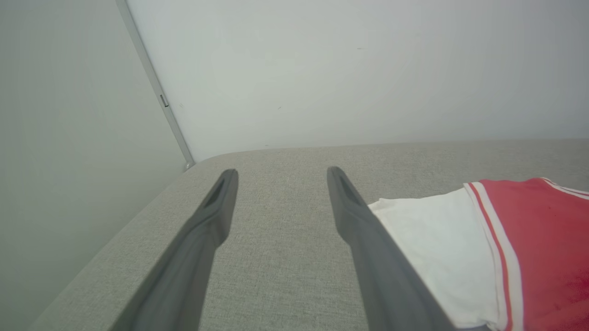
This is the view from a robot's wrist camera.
The range from the camera to point x=535, y=221 is 207 mm.
Comparing how far point x=133, y=65 and point x=195, y=126 are from the camera, the nearer is point x=133, y=65.
For point x=478, y=252 versus point x=206, y=102, the deeper object is point x=206, y=102.
Of point x=177, y=185 and point x=196, y=73, the one with the larger depth is point x=196, y=73.
The segment joining point x=133, y=65 and point x=177, y=185 has a length of 373 mm.
